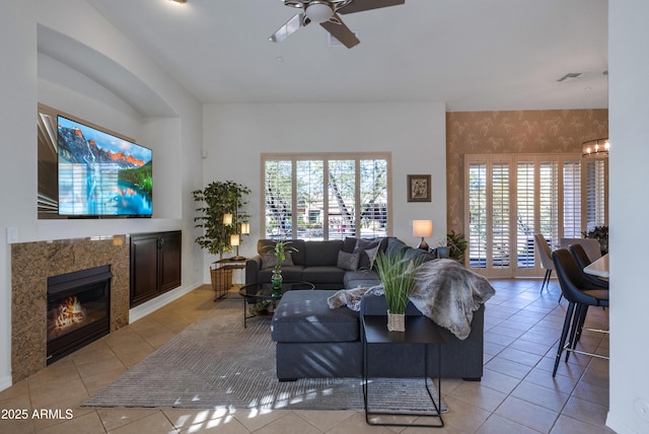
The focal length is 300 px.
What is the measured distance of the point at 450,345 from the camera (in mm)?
2340

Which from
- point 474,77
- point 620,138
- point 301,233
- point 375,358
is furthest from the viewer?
point 301,233

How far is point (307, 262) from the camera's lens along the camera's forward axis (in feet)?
17.0

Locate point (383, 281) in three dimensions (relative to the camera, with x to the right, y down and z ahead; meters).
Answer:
(0.41, 0.44, 2.10)

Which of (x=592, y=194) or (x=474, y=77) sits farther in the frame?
(x=592, y=194)

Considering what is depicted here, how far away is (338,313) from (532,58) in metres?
4.27

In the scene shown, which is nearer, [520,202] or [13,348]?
[13,348]

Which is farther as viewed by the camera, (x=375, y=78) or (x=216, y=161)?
(x=216, y=161)

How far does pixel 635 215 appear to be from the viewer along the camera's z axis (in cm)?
173

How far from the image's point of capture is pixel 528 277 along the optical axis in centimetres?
593

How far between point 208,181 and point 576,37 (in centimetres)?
578

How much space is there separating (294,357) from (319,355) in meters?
0.20

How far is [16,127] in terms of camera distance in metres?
2.35

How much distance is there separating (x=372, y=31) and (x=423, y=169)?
2.88m

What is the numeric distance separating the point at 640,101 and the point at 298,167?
4626mm

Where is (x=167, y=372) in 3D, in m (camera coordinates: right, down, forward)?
(-1.30, 1.29, 2.52)

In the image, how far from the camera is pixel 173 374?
2.49 meters

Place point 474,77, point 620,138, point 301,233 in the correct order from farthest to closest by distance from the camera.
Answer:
point 301,233 → point 474,77 → point 620,138

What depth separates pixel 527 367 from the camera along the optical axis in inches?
103

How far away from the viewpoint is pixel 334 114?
572cm

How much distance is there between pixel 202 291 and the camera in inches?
205

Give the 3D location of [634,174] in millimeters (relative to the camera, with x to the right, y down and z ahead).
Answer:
(1765, -240, 1729)

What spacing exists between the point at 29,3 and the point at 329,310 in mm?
3473
